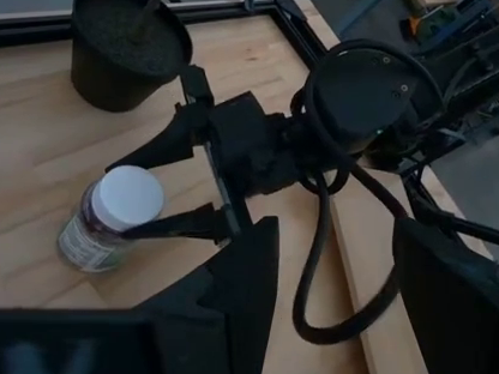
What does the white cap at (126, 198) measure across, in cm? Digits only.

5.0

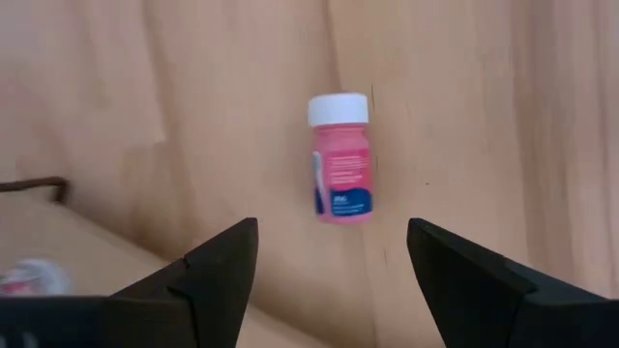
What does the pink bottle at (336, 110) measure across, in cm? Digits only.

3.4

